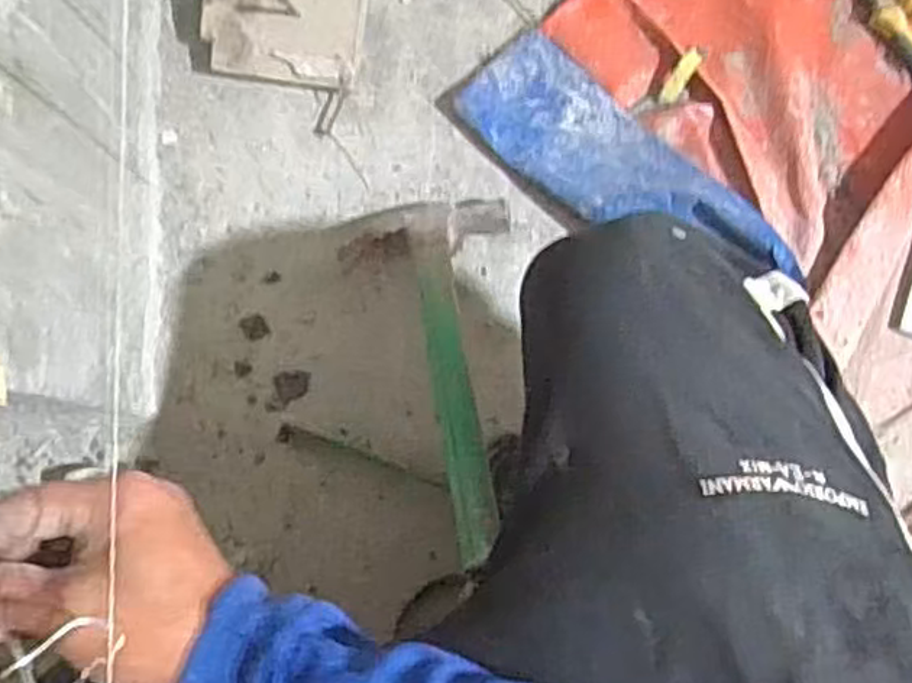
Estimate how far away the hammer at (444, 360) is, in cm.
62.6
